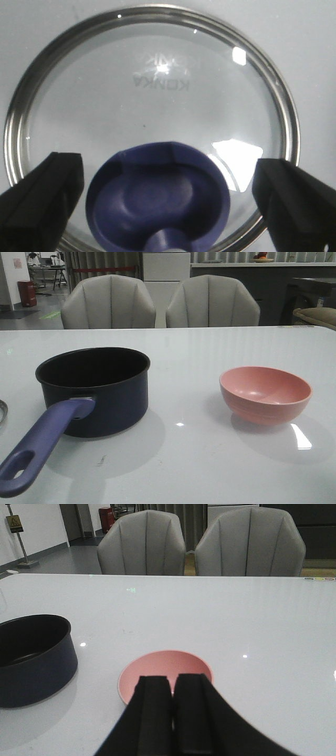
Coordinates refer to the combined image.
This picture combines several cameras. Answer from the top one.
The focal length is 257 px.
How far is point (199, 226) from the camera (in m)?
0.116
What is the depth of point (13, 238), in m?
0.066
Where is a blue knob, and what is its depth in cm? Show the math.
Position in the image: (158, 201)
Opposite edges: (87, 196), (229, 196)
Span in pixels = 229 − 87 = 142 px
Real span ≈ 6.1 cm
Distance from the camera = focal length × real span / span in pixels = 257 × 6.1 / 142 = 11.0 cm
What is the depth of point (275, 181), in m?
0.090
